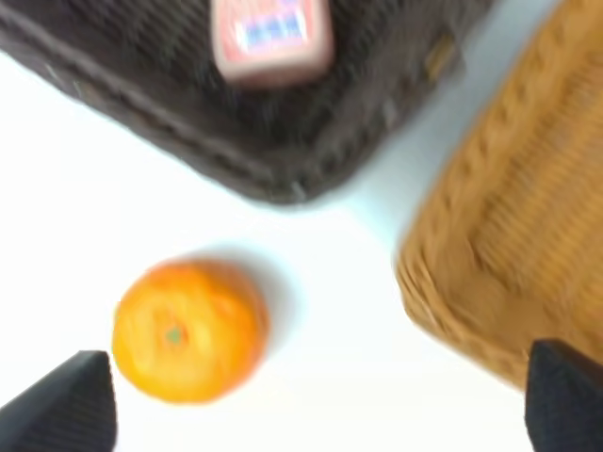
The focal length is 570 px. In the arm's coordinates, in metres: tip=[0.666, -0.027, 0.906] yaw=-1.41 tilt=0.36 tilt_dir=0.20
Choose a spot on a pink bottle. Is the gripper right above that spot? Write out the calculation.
Pink bottle: pixel (271, 39)
Where the gripper would land: (312, 277)
Gap right in the picture ≈ -0.017 m
Gap up in the picture ≈ 0.107 m
Picture right, in the arm's axes = (cos(yaw), sin(yaw)) = (cos(-1.41), sin(-1.41)) = (0.160, -0.987)
Picture up, in the arm's axes = (-sin(yaw), cos(yaw)) = (0.987, 0.160)
Move = gap right * picture right + gap up * picture up = -0.017 * (0.160, -0.987) + 0.107 * (0.987, 0.160) = (0.103, 0.034) m
Target = tip + move = (0.666, -0.027) + (0.103, 0.034) = (0.769, 0.007) m
Length of the move = sqrt(0.103^2 + 0.034^2) = 0.108 m
Lined up (within 0.02 m)? 0.108 >= 0.02, so no
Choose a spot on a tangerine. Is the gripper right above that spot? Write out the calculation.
Tangerine: pixel (189, 330)
Where the gripper would land: (312, 277)
Gap right in the picture ≈ -0.054 m
Gap up in the picture ≈ -0.017 m
Picture right, in the arm's axes = (cos(yaw), sin(yaw)) = (cos(-1.41), sin(-1.41)) = (0.160, -0.987)
Picture up, in the arm's axes = (-sin(yaw), cos(yaw)) = (0.987, 0.160)
Move = gap right * picture right + gap up * picture up = -0.054 * (0.160, -0.987) + (-0.017) * (0.987, 0.160) = (-0.025, 0.051) m
Target = tip + move = (0.666, -0.027) + (-0.025, 0.051) = (0.641, 0.024) m
Length of the move = sqrt((-0.025)^2 + 0.051^2) = 0.057 m
Lined up (within 0.02 m)? 0.057 >= 0.02, so no
